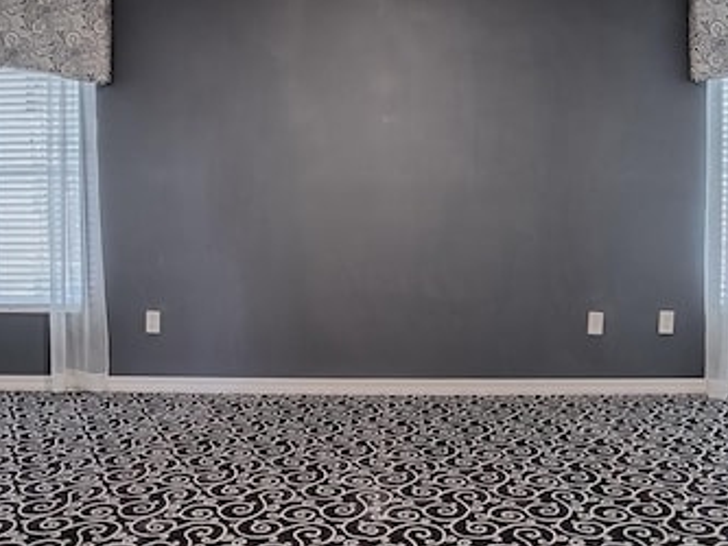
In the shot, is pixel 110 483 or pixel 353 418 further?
pixel 353 418

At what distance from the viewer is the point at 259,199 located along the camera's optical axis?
3.88 m

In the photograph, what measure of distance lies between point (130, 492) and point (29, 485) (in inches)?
16.3

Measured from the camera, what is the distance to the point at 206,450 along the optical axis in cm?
298

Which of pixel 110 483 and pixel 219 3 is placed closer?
pixel 110 483

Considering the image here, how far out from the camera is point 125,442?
3.13 metres

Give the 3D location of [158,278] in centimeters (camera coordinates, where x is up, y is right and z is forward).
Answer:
(-2, -119, 397)

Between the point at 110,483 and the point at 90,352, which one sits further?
the point at 90,352

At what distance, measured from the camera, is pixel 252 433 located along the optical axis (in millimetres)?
3201

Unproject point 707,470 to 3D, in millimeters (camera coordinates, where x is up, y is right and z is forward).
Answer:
(-790, 1389, 2617)

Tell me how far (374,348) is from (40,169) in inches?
87.1

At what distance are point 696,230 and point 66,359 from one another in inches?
147

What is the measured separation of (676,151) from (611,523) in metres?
2.31

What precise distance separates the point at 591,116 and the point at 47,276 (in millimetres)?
3309

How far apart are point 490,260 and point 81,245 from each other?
237 centimetres

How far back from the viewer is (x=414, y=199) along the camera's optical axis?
379 centimetres

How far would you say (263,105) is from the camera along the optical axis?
383 centimetres

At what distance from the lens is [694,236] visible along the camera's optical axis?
12.0ft

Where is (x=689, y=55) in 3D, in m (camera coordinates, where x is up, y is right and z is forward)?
(1.24, 1.85, 3.53)

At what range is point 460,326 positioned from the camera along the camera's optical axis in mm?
3832

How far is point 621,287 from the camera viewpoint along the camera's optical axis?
372 cm
